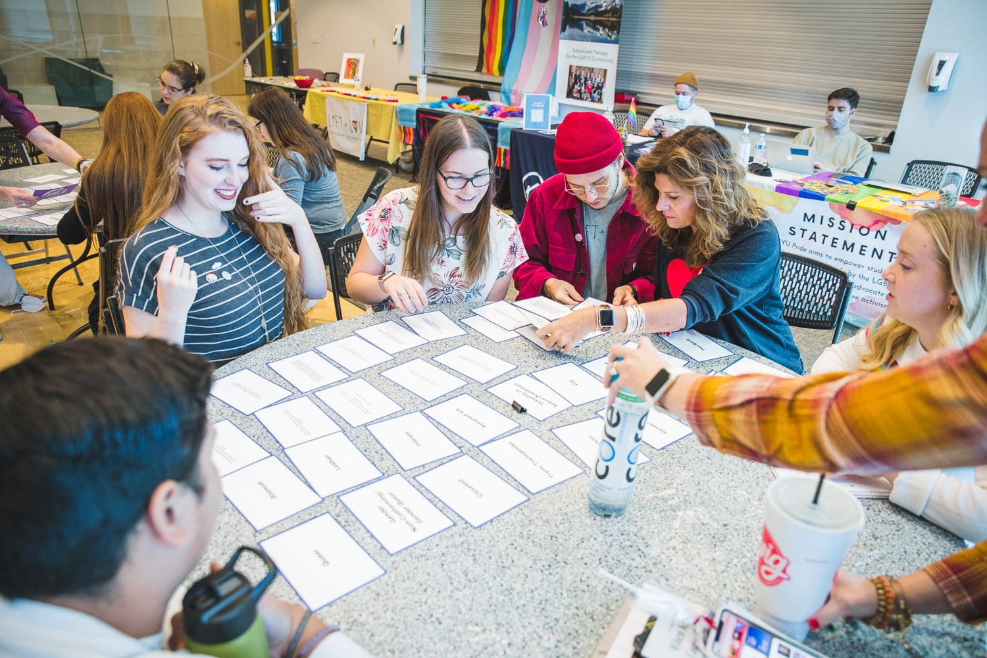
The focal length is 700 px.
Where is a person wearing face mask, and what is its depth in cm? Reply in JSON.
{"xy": [838, 137], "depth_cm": 411.9}
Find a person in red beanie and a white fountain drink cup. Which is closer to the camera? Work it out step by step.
Person in red beanie: at (585, 222), depth ≈ 209.2 cm
White fountain drink cup: at (801, 551), depth ≈ 82.3 cm
Comparison: 82.3 < 209.2
Closer to the camera: white fountain drink cup
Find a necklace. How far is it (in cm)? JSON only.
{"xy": [238, 272], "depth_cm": 165.5}
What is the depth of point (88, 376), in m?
0.720
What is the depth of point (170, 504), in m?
0.756
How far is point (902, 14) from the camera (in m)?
4.215
